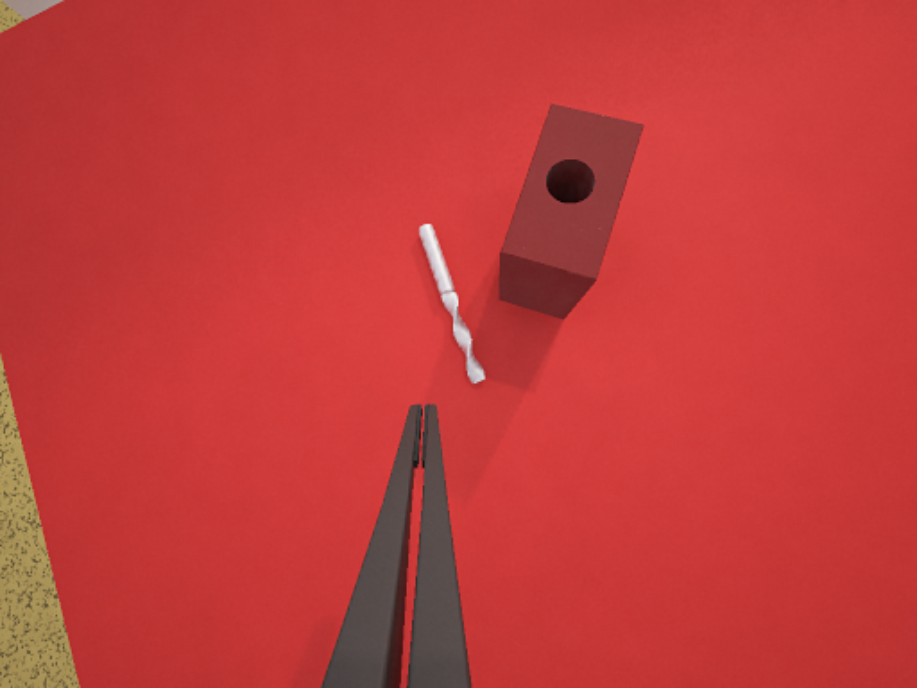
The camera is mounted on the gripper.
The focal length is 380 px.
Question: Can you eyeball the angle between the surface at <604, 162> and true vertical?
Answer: 90°

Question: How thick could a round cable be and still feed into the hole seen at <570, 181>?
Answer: 0.018 metres

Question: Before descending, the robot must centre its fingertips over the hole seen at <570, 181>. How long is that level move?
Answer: 0.101 metres

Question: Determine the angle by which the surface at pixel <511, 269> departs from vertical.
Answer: 0°

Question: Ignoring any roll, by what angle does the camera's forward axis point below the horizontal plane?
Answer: 80°

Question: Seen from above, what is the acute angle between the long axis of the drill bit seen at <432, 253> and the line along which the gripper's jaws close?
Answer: 72°

